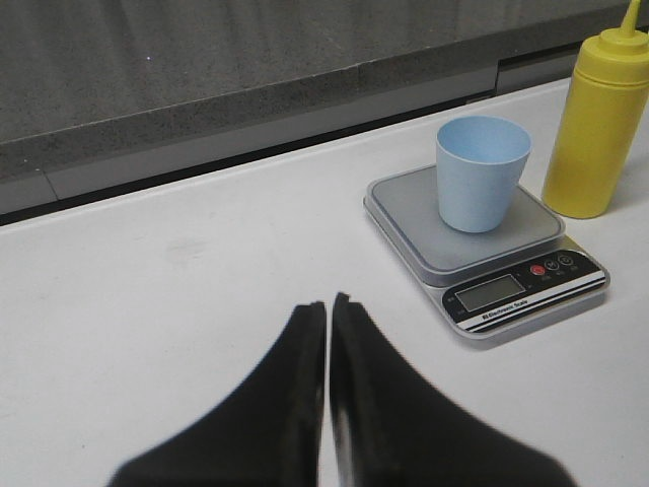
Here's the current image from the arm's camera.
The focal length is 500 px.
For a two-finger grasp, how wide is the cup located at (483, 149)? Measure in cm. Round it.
7 centimetres
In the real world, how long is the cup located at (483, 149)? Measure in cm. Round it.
10 centimetres
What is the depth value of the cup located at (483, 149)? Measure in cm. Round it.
45 centimetres
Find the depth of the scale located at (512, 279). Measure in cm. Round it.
42 centimetres
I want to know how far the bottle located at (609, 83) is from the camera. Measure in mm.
412 millimetres
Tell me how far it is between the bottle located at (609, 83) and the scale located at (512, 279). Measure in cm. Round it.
18 centimetres
